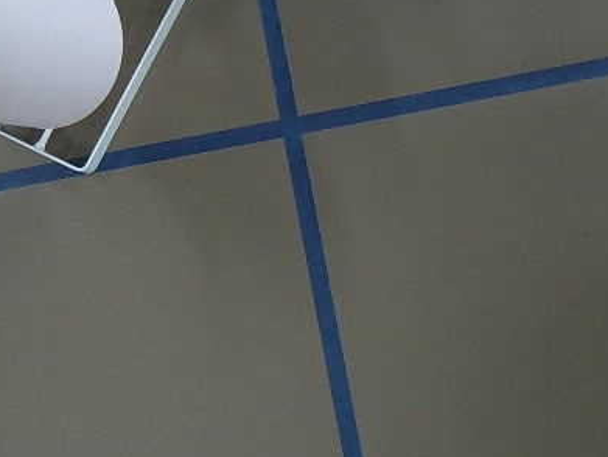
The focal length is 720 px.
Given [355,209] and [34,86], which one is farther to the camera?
[355,209]

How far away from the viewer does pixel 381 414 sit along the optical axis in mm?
385

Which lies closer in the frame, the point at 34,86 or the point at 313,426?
the point at 34,86

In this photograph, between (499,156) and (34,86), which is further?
(499,156)

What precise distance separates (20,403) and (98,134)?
14.8 cm

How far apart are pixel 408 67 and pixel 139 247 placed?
0.17 meters

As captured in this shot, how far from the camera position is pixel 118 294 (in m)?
0.39

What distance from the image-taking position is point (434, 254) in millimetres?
385

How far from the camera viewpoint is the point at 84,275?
38.9 cm

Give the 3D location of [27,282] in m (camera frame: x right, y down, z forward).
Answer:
(-0.148, 0.028, 0.390)

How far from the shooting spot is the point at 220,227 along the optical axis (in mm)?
388

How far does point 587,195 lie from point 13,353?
31.6cm

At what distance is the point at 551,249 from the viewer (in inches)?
15.09

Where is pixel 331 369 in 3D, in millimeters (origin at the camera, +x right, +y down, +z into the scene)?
(15, 74, 385)

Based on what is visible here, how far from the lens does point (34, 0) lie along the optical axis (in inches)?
10.01

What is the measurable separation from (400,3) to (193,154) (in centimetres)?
13.9

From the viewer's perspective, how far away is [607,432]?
382 mm

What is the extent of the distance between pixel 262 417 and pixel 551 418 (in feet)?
0.49

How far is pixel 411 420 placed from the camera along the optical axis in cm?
38.4

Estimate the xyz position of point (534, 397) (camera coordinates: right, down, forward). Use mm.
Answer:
(120, 88, 383)

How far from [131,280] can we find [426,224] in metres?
0.16
